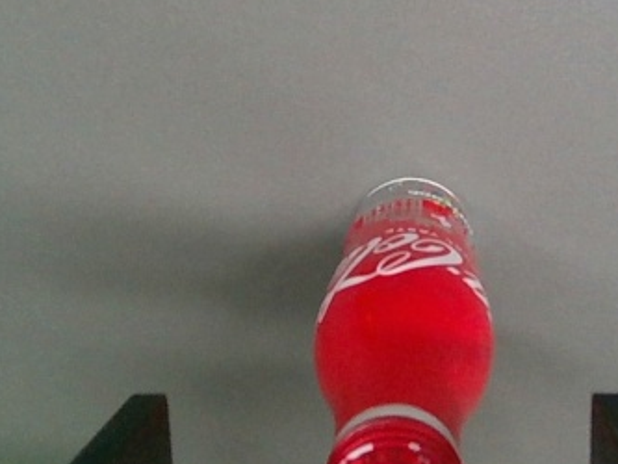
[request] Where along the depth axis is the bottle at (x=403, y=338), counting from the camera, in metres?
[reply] I'd estimate 0.168 m.
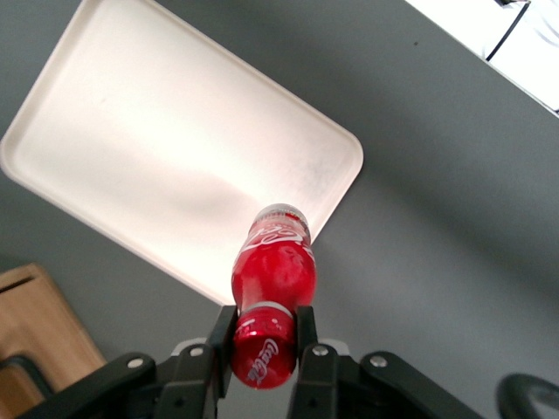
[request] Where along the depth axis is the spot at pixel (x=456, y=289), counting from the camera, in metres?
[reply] I'd estimate 0.453 m.
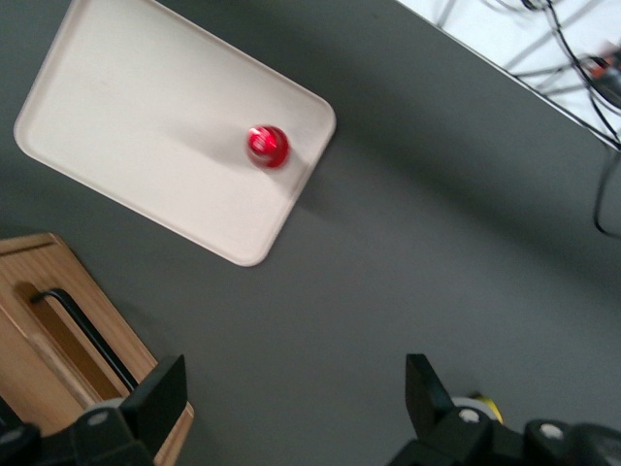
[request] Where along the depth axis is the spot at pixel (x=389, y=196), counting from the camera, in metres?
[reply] I'd estimate 0.562 m.
